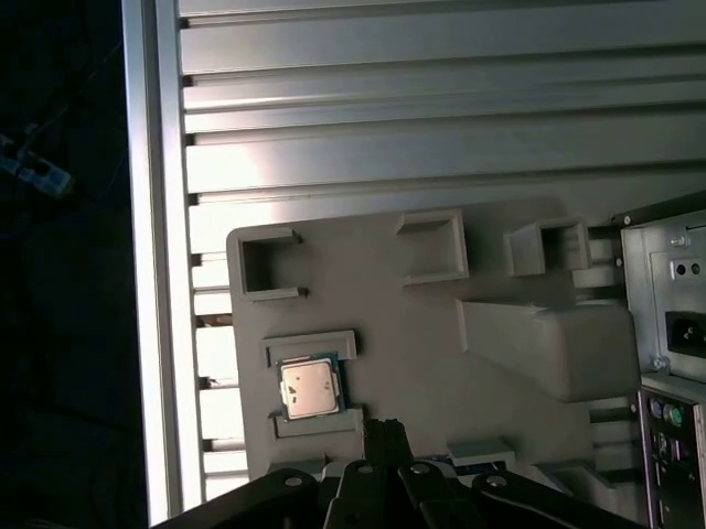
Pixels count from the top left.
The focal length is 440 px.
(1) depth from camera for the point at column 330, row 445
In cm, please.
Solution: 27.2
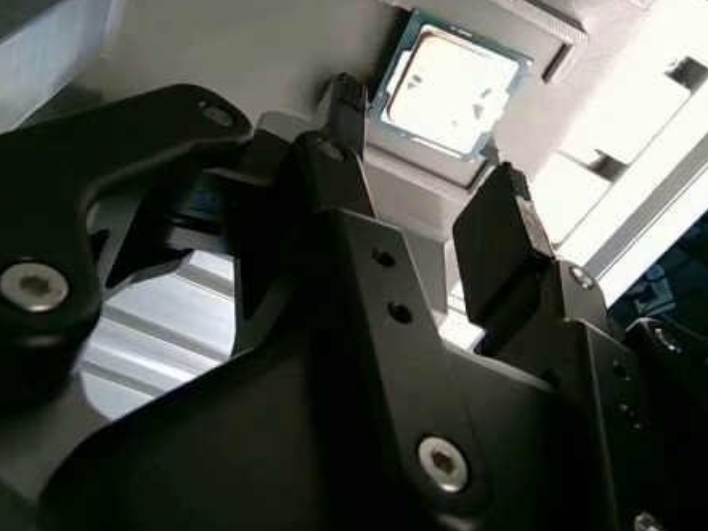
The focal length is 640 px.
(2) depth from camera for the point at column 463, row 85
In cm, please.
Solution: 18.1
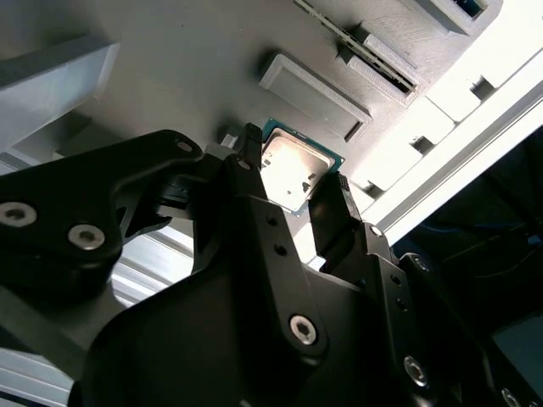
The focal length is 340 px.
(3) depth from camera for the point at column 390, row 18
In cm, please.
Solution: 15.3
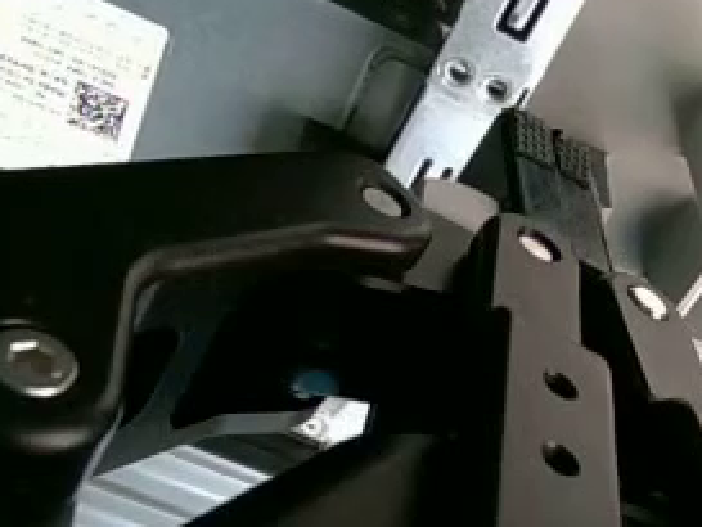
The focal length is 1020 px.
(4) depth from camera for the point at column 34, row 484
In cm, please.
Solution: 7.5
